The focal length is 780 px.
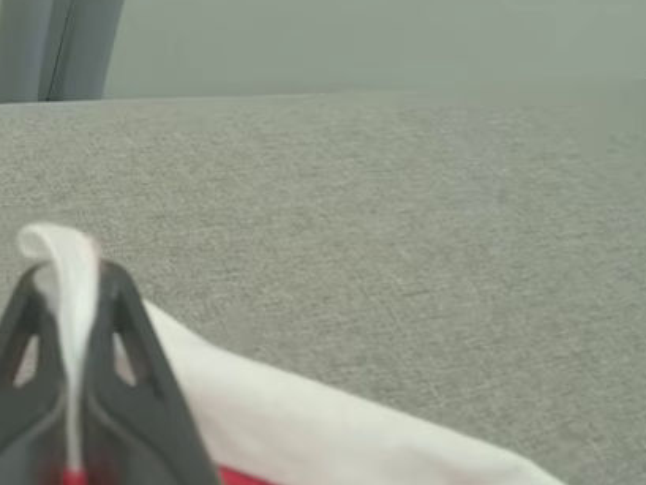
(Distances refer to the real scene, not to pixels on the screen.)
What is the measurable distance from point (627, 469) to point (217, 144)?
0.151 meters

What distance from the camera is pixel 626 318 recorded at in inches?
11.34

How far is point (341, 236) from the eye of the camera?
0.261 m

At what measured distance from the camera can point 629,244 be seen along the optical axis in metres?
0.323

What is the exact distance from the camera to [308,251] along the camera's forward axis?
249 millimetres

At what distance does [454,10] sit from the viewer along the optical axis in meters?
0.818

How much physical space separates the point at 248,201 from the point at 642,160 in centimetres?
19.4

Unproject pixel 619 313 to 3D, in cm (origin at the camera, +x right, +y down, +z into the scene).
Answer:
(9.0, 2.3, 28.9)

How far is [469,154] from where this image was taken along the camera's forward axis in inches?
12.96

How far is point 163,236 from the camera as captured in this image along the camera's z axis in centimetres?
22.8

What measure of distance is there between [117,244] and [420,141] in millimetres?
146

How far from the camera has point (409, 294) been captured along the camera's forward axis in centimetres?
25.3

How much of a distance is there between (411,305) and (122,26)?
443 mm

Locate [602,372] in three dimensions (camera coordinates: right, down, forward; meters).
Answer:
(0.078, 0.038, 0.265)

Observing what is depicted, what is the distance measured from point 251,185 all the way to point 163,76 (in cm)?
44.6

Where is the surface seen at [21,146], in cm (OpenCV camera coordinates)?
(-9.3, -3.1, 23.4)

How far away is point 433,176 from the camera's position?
30.7 centimetres
